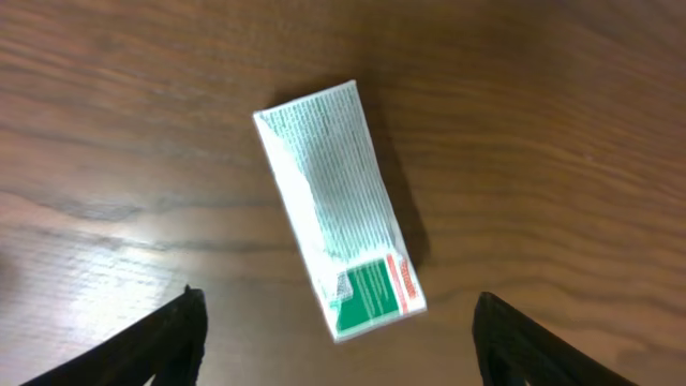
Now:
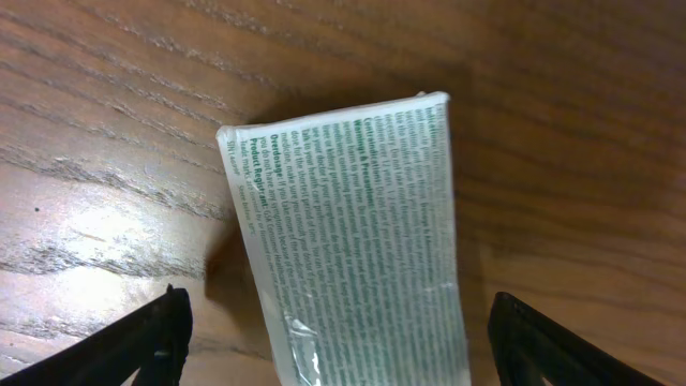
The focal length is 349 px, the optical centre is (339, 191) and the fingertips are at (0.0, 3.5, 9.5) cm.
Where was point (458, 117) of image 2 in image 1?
[370, 94]
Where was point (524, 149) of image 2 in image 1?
[413, 107]
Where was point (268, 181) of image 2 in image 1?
[280, 130]
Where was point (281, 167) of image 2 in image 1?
[285, 123]
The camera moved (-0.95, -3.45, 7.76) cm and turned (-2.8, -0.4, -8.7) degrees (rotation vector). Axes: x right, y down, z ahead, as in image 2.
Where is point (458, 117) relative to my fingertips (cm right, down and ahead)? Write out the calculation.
Match in image 1: (370, 94)
Lens distortion: small
Without the rotation = (370, 94) rotated by (2.8, 0.4, 8.7) degrees = (389, 81)
Disparity in x = 389 - 458 = -69 px
Pixels from centre = 389 - 339 = 50 px
Depth = (focal length * move right - pixels from centre * move ahead) / disparity = (349 * (-0.95) - 50 * 7.76) / (-69) = (-331.55 - 388) / (-69) = -719.55 / (-69) = 10.4 cm
Right of the camera = (x - centre x) * depth / focal length = (458 - 339) * 10.4 / 349 = 3.5 cm
Down from the camera = (y - centre y) * depth / focal length = (117 - 191) * 10.4 / 349 = -2.2 cm
Offset = (right, down, depth) - fingertips = (3.5, -2.2, 10.4) - (0.0, 3.5, 9.5) = (3.5, -5.7, 0.9) cm
Would closing now pinch that exact spot? no
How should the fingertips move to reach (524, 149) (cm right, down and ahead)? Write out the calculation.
Match in image 1: (413, 107)
Lens distortion: small
Without the rotation = (413, 107) rotated by (2.8, 0.4, 8.7) degrees = (430, 101)
Disparity in x = 430 - 524 = -94 px
Pixels from centre = 430 - 339 = 91 px
Depth = (focal length * move right - pixels from centre * move ahead) / disparity = (349 * (-0.95) - 91 * 7.76) / (-94) = (-331.55 - 706.16) / (-94) = -1037.71 / (-94) = 11.0 cm
Right of the camera = (x - centre x) * depth / focal length = (524 - 339) * 11.0 / 349 = 5.8 cm
Down from the camera = (y - centre y) * depth / focal length = (149 - 191) * 11.0 / 349 = -1.3 cm
Offset = (right, down, depth) - fingertips = (5.8, -1.3, 11.0) - (0.0, 3.5, 9.5) = (5.8, -4.8, 1.5) cm
Would closing now pinch that exact spot? no
